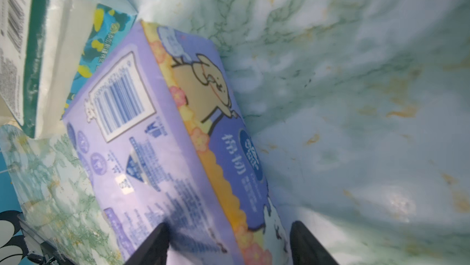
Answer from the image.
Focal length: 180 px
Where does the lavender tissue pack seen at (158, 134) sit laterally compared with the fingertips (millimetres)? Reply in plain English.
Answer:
To be in line with the lavender tissue pack seen at (158, 134), the fingertips should slide 26 millimetres left.
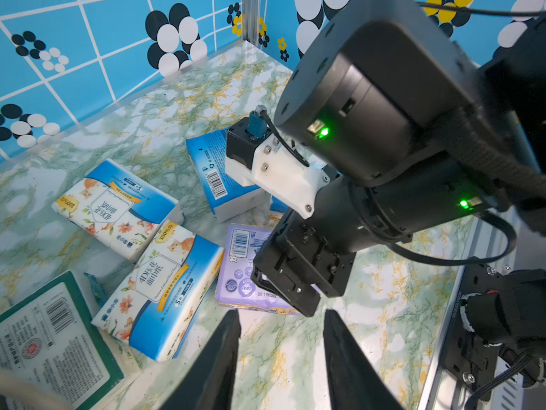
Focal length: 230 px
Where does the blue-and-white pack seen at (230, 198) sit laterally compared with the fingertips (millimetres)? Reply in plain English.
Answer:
To be in line with the blue-and-white pack seen at (230, 198), the fingertips should slide 70 millimetres left.
